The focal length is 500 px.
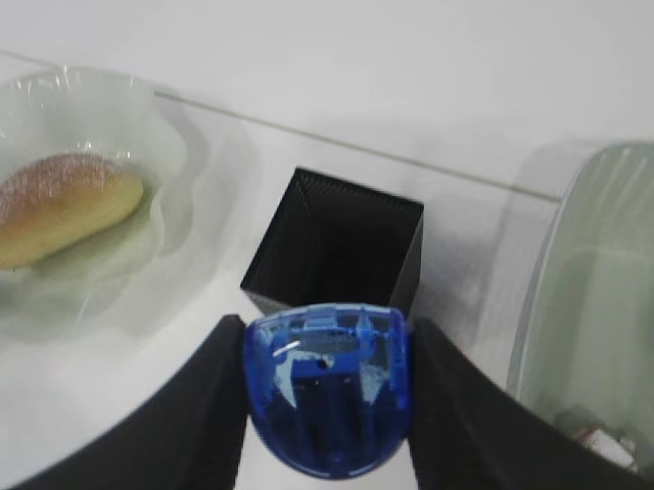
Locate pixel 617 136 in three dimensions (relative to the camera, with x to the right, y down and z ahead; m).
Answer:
(0.213, -0.066, 0.373)

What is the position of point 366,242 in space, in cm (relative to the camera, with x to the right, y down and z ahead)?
(2.3, 1.0, 30.5)

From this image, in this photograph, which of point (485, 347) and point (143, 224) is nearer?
point (485, 347)

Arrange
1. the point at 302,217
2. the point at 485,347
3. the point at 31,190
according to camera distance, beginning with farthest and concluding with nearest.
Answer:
the point at 31,190, the point at 485,347, the point at 302,217

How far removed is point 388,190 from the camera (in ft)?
1.235

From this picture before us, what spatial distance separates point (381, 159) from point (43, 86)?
28.0cm

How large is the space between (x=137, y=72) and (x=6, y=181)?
17.1 centimetres

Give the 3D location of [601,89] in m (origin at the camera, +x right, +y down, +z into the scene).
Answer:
(0.212, -0.106, 0.393)

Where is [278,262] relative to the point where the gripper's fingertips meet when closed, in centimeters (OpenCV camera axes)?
(-2.6, -0.5, 14.8)

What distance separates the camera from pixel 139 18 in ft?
1.628

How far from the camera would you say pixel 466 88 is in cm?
40.9

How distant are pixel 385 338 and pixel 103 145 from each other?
38.5cm

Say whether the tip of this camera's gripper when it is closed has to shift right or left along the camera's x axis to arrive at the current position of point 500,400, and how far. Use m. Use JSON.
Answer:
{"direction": "right", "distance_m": 0.029}

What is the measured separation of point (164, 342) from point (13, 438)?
0.114 m

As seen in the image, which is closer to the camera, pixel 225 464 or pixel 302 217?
pixel 225 464

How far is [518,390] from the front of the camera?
22.3cm

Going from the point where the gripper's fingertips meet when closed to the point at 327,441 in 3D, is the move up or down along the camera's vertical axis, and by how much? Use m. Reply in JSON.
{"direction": "down", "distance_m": 0.023}

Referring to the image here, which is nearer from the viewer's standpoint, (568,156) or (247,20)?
(568,156)

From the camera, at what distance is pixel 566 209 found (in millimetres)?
279

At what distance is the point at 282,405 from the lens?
11.2 centimetres

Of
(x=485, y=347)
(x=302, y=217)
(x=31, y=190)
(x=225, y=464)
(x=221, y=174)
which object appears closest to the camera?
(x=225, y=464)

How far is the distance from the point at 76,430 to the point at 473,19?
17.37 inches

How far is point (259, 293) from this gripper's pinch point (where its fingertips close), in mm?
129

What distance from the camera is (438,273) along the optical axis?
34.1 centimetres

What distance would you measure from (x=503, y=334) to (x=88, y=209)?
0.954ft

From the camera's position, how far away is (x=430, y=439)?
9.4 centimetres

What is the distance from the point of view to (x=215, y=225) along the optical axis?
38.6 cm
